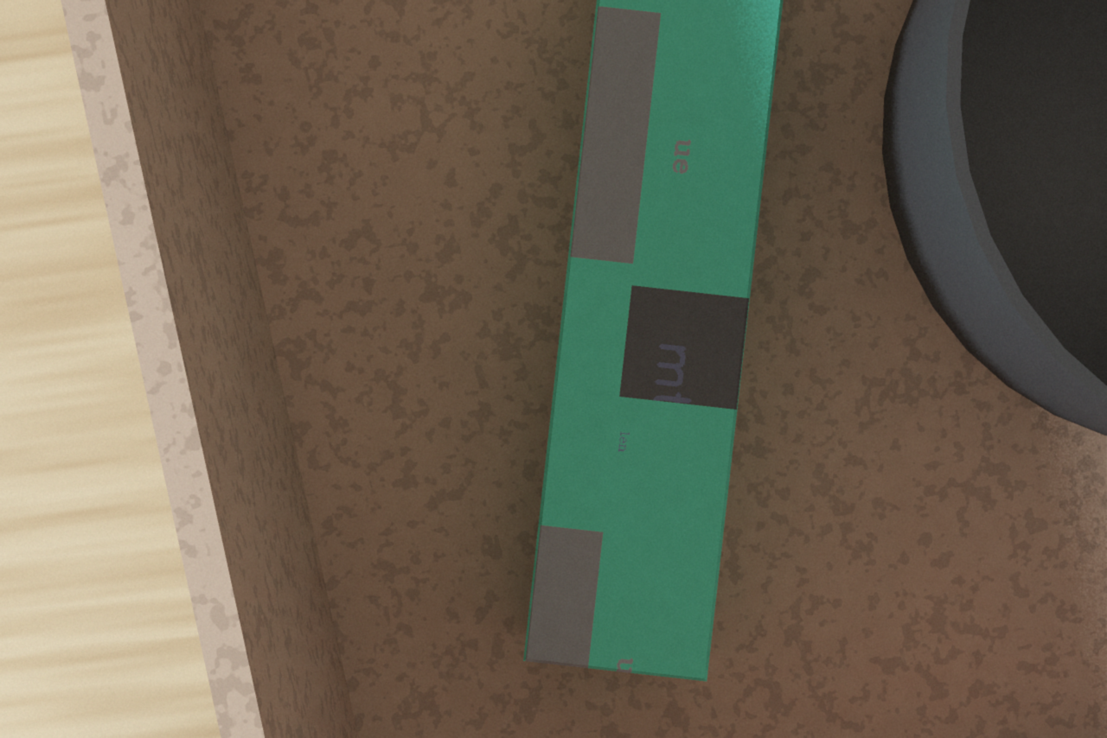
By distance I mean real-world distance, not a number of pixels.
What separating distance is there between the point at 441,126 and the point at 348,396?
2.96 inches

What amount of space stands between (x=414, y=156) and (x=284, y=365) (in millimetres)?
65

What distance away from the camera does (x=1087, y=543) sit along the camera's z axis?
48.5cm

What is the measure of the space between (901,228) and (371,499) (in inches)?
6.12

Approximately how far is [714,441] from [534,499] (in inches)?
2.38

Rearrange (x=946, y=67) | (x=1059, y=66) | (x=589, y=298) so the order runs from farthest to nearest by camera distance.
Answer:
(x=1059, y=66)
(x=589, y=298)
(x=946, y=67)

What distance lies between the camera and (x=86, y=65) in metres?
0.369

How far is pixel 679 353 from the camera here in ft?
1.470

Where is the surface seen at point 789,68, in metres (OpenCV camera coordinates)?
(0.062, -0.079, 0.484)

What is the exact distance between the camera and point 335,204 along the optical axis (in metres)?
0.486

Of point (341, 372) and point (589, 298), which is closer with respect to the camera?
point (589, 298)

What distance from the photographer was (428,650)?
1.596 feet

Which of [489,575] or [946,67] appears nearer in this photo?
[946,67]

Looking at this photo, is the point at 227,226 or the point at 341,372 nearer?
the point at 227,226

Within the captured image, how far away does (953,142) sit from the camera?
389 millimetres

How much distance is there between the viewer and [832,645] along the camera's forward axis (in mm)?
485

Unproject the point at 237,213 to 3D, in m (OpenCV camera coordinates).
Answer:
(-0.081, -0.040, 0.474)

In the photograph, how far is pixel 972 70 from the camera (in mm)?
480

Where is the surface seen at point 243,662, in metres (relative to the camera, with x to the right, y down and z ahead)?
(-0.062, 0.059, 0.370)

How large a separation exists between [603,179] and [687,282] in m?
0.032

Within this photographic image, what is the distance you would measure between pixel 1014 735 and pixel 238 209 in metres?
0.245

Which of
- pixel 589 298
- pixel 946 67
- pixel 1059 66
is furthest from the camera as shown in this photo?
pixel 1059 66

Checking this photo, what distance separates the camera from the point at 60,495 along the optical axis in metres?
0.490
